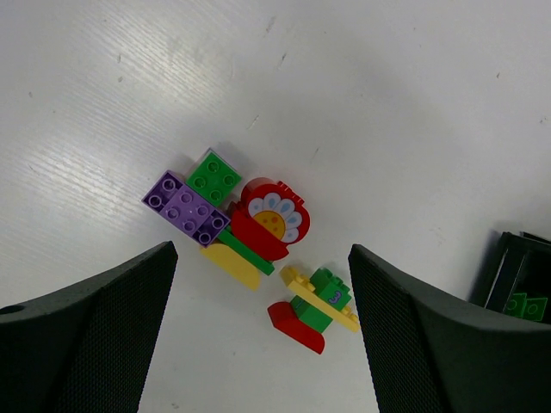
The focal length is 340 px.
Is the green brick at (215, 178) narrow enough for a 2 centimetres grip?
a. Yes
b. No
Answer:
b
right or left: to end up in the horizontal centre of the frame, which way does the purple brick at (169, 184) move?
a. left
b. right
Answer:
b
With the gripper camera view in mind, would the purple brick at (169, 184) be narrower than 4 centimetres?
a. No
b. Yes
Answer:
b
